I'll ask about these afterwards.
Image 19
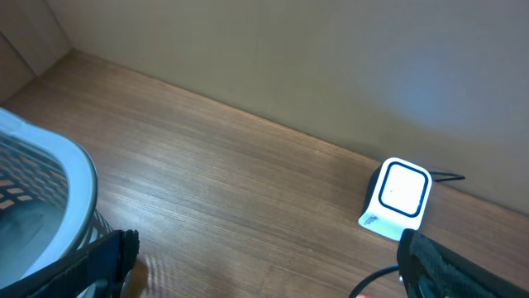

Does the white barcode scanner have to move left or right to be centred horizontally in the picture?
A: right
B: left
B: left
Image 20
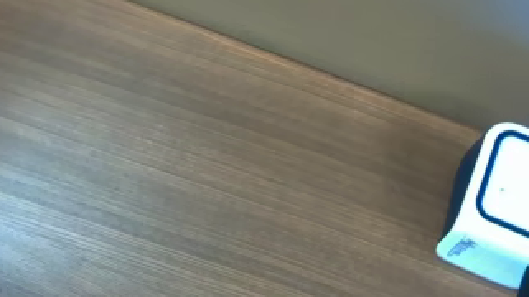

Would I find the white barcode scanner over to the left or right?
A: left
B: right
B: right
